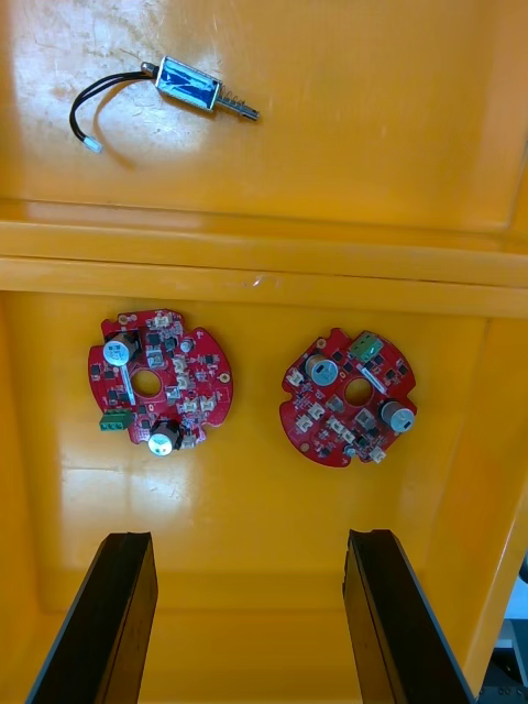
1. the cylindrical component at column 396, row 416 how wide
21 millimeters
